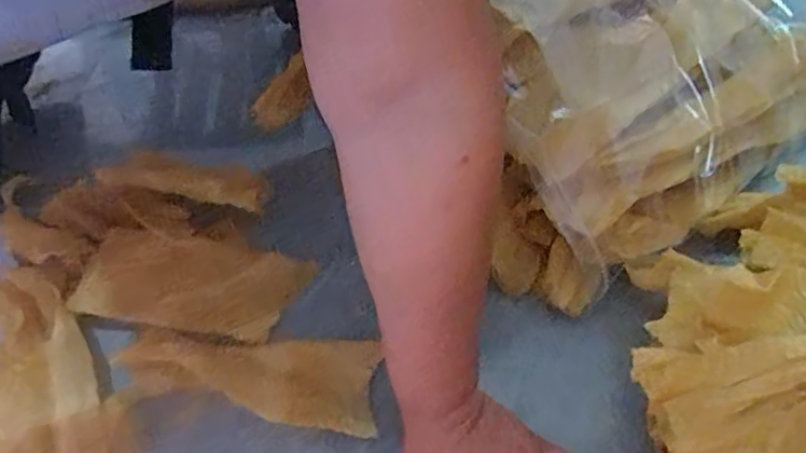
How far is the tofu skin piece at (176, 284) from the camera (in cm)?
52.3
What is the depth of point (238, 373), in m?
0.462
